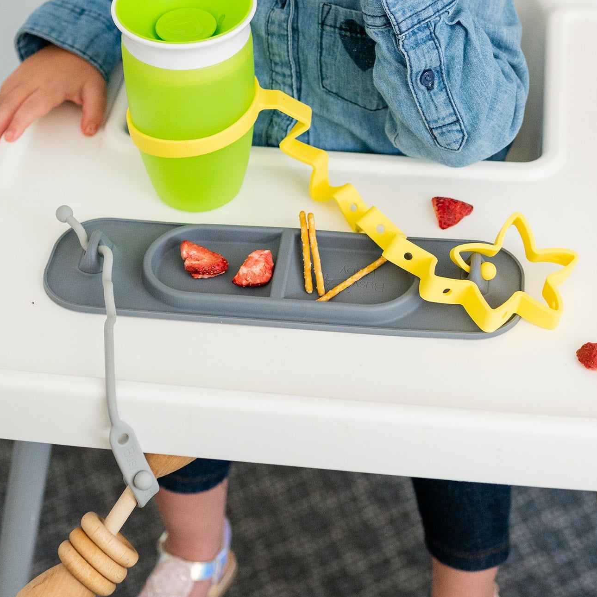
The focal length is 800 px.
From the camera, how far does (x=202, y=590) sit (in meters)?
0.92

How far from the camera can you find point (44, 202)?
630 millimetres

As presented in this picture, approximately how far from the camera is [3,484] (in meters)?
1.07

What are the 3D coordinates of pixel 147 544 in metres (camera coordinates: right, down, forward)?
(-0.19, 0.31, 1.02)

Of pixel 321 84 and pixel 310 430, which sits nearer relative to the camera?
pixel 310 430

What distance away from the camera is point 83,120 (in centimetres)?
69

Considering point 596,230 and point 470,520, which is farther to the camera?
point 470,520

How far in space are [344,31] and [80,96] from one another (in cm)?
24

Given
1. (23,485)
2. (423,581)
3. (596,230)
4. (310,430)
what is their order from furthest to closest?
(423,581), (23,485), (596,230), (310,430)

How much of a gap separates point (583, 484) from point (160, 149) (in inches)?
14.2

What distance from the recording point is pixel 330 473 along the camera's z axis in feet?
3.59

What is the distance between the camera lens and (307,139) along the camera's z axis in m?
0.78

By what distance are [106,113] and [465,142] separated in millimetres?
319

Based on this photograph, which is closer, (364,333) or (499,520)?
(364,333)

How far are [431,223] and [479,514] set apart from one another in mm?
306

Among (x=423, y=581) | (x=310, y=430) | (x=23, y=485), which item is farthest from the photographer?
(x=423, y=581)

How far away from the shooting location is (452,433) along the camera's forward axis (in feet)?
1.63

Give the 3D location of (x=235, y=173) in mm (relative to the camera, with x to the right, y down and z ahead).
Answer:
(-49, -96, 613)

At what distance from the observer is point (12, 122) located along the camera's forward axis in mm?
681

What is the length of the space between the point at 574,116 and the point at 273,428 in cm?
38

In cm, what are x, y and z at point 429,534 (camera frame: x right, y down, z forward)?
(13, 24, 82)

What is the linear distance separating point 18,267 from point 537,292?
0.37 m

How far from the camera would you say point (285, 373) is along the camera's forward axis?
1.72 ft
